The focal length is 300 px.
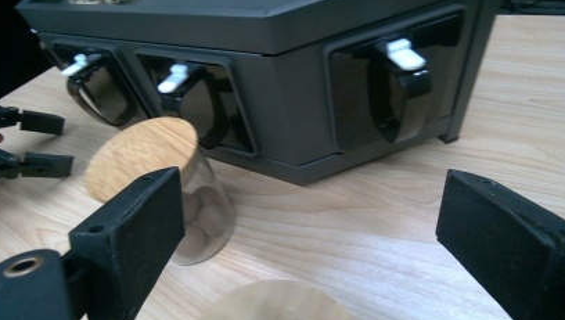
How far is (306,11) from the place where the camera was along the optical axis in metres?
0.14

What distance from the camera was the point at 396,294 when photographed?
0.591ft

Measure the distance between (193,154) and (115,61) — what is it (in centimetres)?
11.9

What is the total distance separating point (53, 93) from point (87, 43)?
0.957 feet

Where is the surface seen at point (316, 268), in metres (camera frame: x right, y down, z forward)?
(0.023, 0.072, 0.200)

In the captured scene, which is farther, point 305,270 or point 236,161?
point 236,161

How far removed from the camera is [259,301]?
4.22 inches

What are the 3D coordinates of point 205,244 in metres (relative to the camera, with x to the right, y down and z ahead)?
(-0.053, 0.058, 0.206)

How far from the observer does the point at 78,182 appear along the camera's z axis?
0.30m

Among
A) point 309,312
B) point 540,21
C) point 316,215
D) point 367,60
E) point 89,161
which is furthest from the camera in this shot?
point 540,21

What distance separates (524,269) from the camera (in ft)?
0.21

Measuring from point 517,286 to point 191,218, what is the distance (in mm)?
161

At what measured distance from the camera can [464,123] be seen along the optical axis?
0.857ft

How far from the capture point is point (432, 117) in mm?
222

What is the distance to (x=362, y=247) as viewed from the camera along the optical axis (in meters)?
0.20

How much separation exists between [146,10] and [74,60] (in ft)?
0.38

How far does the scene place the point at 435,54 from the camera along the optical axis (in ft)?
0.59

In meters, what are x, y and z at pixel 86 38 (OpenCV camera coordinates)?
(-0.151, -0.094, 0.231)

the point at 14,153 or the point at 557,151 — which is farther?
the point at 14,153

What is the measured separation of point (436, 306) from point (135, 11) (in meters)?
0.25

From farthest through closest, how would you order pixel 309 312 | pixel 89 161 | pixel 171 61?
pixel 89 161 > pixel 171 61 > pixel 309 312

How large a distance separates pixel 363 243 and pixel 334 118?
87 millimetres

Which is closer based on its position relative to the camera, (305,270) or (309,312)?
(309,312)
